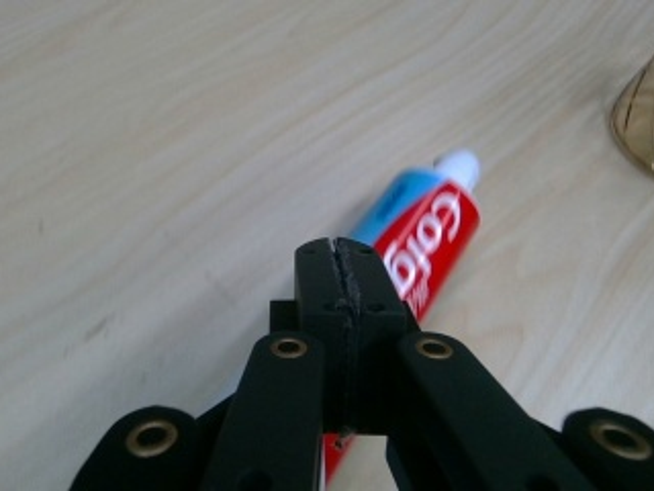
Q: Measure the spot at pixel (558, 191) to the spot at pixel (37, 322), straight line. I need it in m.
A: 0.23
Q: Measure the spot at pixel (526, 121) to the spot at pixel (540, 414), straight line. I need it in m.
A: 0.14
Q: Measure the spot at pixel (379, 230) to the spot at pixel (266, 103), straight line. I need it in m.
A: 0.10
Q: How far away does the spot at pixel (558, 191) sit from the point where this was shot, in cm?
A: 22
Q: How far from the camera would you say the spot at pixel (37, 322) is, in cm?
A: 16
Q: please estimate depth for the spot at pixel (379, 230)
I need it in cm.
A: 16
